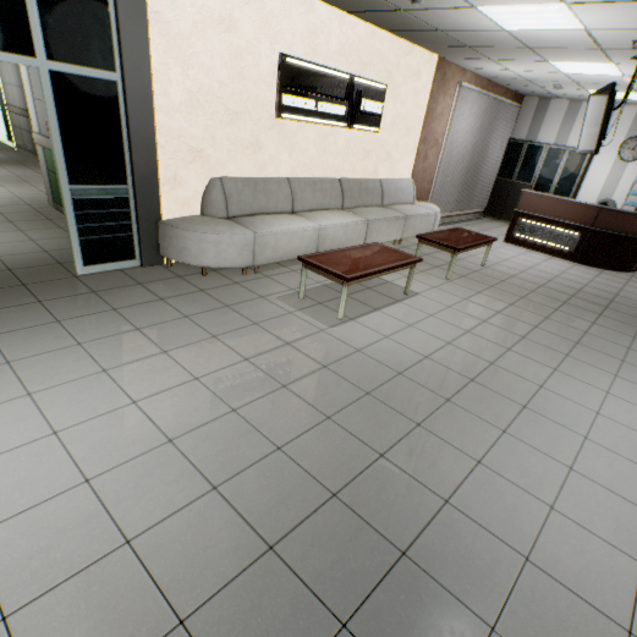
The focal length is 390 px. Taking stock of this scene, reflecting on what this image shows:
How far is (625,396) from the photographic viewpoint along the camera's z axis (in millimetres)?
3749

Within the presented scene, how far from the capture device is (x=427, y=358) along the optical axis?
3929 millimetres

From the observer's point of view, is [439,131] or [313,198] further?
[439,131]

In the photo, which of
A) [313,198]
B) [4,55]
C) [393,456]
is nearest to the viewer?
[393,456]

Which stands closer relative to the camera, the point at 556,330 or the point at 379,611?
the point at 379,611

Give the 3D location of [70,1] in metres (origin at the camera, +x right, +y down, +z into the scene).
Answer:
(-2.25, -2.85, 3.83)

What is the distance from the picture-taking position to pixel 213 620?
1.62 meters

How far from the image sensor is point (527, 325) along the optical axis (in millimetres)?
5044

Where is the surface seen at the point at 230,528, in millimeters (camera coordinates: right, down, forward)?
(-468, 1125, 2014)

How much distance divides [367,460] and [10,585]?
1.93 metres

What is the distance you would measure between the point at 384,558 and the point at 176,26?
5355 mm

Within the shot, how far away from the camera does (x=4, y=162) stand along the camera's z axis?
1001 cm

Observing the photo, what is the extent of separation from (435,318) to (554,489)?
8.55 feet

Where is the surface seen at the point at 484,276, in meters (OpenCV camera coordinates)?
(2.87, -0.69, 6.75)

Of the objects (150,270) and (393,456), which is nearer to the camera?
(393,456)

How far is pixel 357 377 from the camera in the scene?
11.4 feet

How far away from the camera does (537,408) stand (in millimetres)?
3370

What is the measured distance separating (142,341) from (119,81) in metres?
2.80

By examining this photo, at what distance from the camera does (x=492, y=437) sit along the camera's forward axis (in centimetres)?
295

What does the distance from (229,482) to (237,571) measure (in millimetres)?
545

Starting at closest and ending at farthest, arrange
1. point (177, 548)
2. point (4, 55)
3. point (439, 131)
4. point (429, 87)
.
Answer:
point (177, 548), point (4, 55), point (429, 87), point (439, 131)

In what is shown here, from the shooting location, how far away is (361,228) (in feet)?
22.0

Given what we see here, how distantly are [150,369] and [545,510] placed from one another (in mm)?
3030
